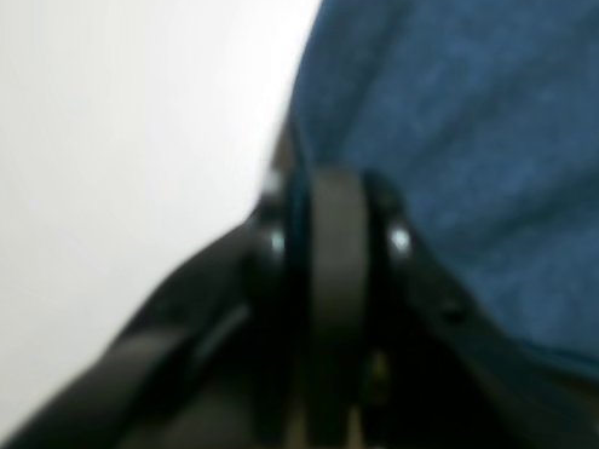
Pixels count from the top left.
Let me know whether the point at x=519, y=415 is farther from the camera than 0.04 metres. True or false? True
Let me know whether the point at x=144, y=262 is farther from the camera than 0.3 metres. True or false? False
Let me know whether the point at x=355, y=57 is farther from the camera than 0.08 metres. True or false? True
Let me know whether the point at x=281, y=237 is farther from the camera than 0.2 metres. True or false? False
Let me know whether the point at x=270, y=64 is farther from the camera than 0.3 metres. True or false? False
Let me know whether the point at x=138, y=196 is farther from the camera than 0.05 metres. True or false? True
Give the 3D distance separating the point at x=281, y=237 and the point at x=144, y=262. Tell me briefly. As the crow flies, the point at x=281, y=237 to the point at x=144, y=262 is 0.036 metres.
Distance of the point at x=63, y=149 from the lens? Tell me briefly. The estimated depth of the point at x=63, y=149 from the camera is 0.131 metres.
